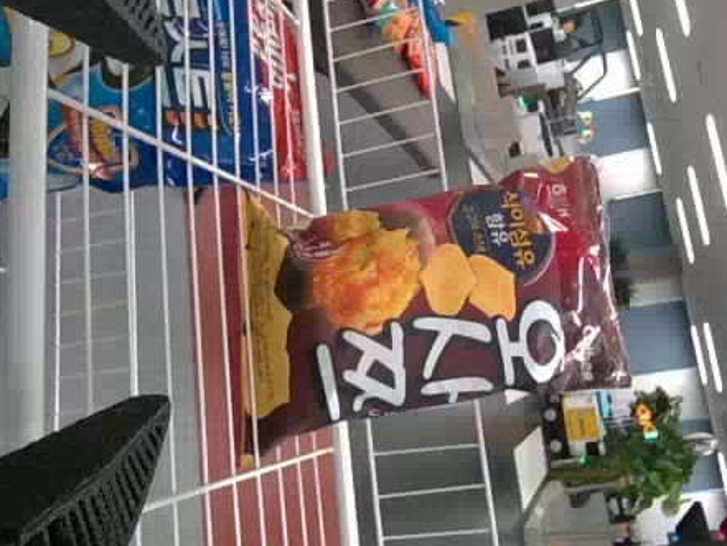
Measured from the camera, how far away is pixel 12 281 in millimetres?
241

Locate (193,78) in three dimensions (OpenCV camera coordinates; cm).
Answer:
(-11.5, -13.4, 44.7)

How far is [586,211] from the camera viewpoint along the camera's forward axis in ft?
1.360

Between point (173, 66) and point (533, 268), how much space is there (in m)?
0.274

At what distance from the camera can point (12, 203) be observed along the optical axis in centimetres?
24.5

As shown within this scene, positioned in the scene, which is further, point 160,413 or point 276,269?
point 276,269

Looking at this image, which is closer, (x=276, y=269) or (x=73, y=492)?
(x=73, y=492)

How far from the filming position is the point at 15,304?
0.788 feet

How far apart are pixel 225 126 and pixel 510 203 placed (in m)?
0.206

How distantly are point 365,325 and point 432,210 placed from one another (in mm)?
83

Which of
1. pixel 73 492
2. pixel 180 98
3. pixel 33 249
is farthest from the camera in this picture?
pixel 180 98

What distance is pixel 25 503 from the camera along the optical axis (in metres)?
0.111

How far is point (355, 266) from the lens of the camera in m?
0.364

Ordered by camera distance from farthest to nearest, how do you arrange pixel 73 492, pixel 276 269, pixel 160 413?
pixel 276 269
pixel 160 413
pixel 73 492

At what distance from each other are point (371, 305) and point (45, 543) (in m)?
0.255

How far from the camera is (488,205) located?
392 mm

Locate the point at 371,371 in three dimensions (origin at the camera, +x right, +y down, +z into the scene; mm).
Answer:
(5, 53, 357)

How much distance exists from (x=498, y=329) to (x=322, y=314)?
10.3 cm

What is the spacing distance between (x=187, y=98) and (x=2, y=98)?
0.116m

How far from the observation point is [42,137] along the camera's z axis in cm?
25.5

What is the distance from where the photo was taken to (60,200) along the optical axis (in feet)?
1.881

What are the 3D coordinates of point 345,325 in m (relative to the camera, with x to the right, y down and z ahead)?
(-0.009, 0.028, 0.356)

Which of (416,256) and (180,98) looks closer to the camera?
(416,256)
